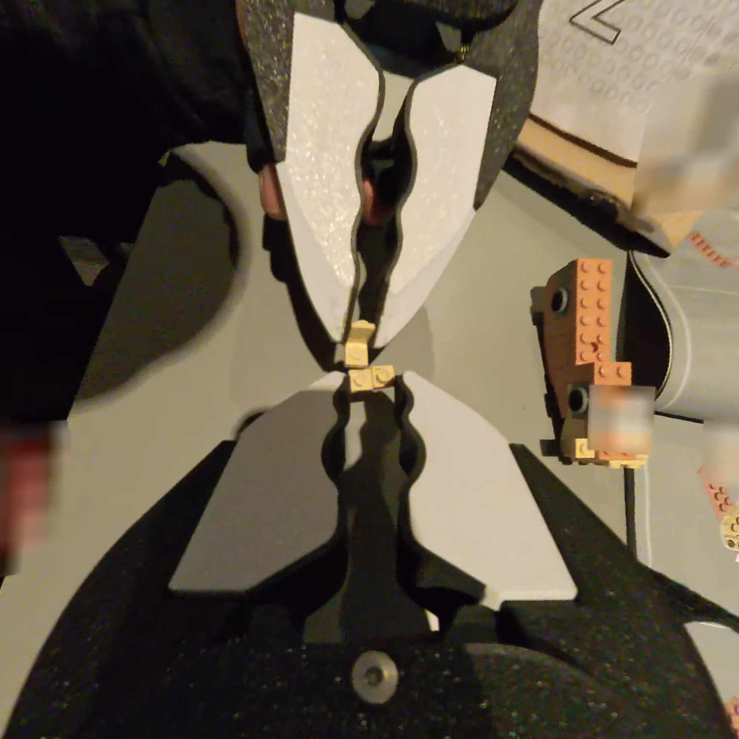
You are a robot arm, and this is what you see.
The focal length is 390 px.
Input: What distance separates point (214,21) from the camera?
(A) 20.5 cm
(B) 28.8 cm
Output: A
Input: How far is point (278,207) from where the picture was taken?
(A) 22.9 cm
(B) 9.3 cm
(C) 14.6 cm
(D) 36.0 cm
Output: C
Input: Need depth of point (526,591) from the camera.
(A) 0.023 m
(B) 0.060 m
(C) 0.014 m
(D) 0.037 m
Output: B
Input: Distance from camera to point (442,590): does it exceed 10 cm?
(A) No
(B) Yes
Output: A
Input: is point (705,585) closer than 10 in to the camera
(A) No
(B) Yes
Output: B
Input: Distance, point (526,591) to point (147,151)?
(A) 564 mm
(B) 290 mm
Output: B
